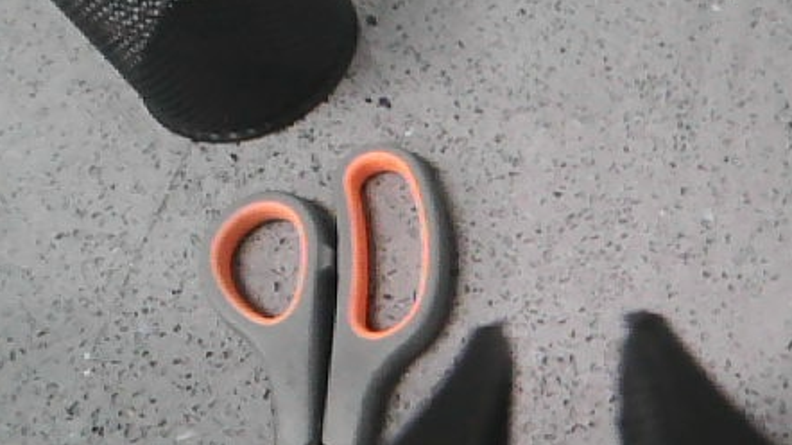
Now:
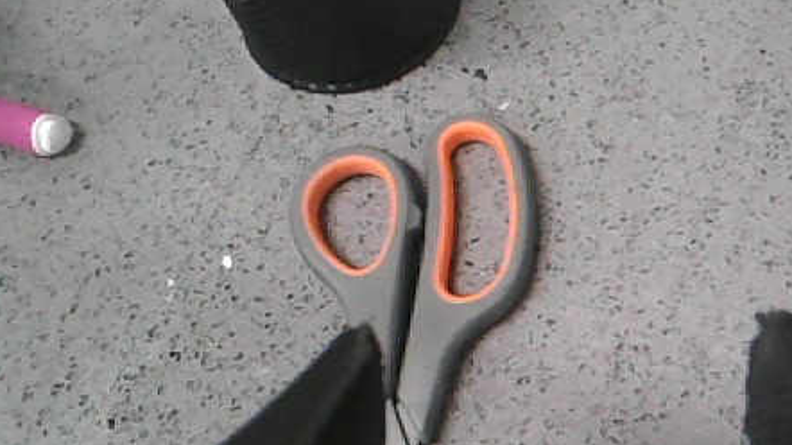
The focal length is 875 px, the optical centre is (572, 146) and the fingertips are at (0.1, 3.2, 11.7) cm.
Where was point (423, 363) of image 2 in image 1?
[345, 404]
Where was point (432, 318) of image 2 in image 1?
[351, 358]
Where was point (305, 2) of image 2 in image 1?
[191, 53]
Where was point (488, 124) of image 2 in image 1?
[393, 153]
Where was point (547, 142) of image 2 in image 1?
[456, 163]
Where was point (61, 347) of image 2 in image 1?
out of view
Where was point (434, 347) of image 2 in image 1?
[355, 387]
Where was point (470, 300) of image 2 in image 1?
[388, 334]
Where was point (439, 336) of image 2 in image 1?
[360, 375]
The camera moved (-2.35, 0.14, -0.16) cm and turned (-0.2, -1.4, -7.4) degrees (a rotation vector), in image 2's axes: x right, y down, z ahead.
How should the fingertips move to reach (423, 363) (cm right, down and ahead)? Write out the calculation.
Same point in image 1: (345, 404)
Lens distortion: small
Corrected for the turn = (345, 404) rotated by (0.2, 1.4, 7.4) degrees = (337, 369)
Parallax in x = 337 − 423 = -86 px
Pixels from centre = 337 − 572 = -235 px
Depth = (focal length × move right − pixels from centre × move ahead) ÷ parallax = (875 × (-2.35) − (-235) × (-0.16)) ÷ (-86) = (-2056.25 − 37.6) ÷ (-86) = -2093.85 ÷ (-86) = 24.3 cm
Right of the camera = (x − centre x) × depth ÷ focal length = (423 − 572) × 24.3 ÷ 875 = -4.1 cm
Down from the camera = (y − centre y) × depth ÷ focal length = (363 − 146) × 24.3 ÷ 875 = 6.0 cm
Offset = (right, down, depth) − fingertips = (-4.1, 6.0, 24.3) − (0.1, 3.2, 11.7) = (-4.2, 2.8, 12.6) cm
Is that point where the fingertips would close? no
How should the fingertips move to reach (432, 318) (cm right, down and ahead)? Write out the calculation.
Same point in image 1: (351, 358)
Lens distortion: small
Corrected for the turn = (351, 358) rotated by (0.2, 1.4, 7.4) degrees = (349, 325)
Parallax in x = 349 − 432 = -83 px
Pixels from centre = 349 − 572 = -223 px
Depth = (focal length × move right − pixels from centre × move ahead) ÷ parallax = (875 × (-2.35) − (-223) × (-0.16)) ÷ (-83) = (-2056.25 − 35.68) ÷ (-83) = -2091.93 ÷ (-83) = 25.2 cm
Right of the camera = (x − centre x) × depth ÷ focal length = (432 − 572) × 25.2 ÷ 875 = -4.0 cm
Down from the camera = (y − centre y) × depth ÷ focal length = (318 − 146) × 25.2 ÷ 875 = 5.0 cm
Offset = (right, down, depth) − fingertips = (-4.0, 5.0, 25.2) − (0.1, 3.2, 11.7) = (-4.1, 1.8, 13.5) cm
Is that point where the fingertips would close? no
